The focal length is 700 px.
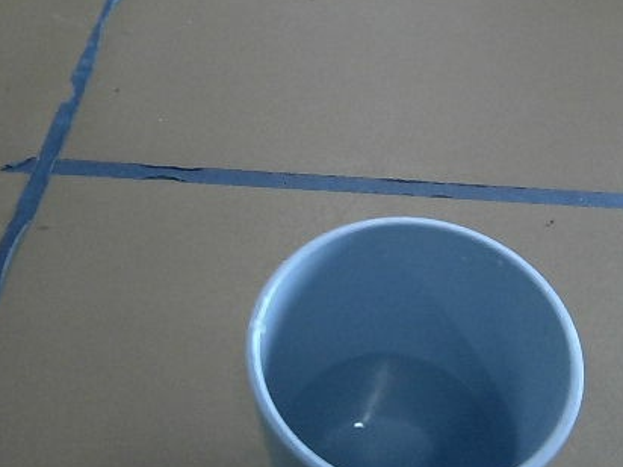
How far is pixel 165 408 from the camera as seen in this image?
0.266 metres

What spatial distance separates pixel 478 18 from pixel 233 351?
275 mm

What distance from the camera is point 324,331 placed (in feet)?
0.694

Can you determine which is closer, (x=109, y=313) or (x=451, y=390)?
(x=451, y=390)

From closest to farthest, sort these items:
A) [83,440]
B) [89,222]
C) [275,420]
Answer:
[275,420]
[83,440]
[89,222]

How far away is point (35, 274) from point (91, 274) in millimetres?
23

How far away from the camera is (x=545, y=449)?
0.477 ft

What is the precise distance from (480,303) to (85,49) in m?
0.298

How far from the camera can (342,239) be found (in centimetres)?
18.3

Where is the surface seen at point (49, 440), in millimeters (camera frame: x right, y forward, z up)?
(-93, 257, -74)

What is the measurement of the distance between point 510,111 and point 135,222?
20.7 cm

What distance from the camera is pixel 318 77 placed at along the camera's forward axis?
0.394m

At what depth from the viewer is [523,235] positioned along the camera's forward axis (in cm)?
32.4

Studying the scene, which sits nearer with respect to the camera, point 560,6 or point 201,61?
point 201,61

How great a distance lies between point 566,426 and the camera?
15.0 centimetres

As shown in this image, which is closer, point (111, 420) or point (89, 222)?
point (111, 420)

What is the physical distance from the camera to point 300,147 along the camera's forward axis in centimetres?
35.8

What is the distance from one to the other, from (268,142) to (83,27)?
0.141 m

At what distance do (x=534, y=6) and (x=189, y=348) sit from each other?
12.56 inches

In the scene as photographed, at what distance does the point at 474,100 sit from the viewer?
386 millimetres

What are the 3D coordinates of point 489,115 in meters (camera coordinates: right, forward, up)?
(0.097, 0.378, 0.065)

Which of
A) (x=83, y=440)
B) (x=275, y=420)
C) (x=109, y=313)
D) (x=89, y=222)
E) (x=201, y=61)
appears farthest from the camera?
(x=201, y=61)

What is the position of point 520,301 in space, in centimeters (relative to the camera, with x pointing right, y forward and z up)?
(5.5, 18.0, -1.8)
